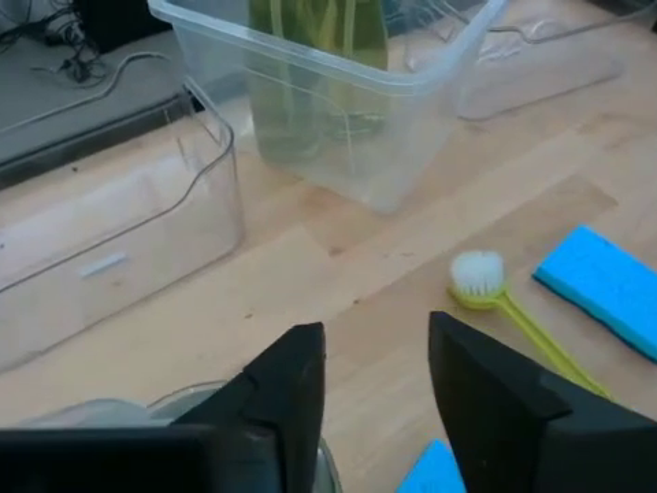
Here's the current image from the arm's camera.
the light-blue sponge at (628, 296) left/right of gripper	right
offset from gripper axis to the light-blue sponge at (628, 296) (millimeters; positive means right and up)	[211, -87]
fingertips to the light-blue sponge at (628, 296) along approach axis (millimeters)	198
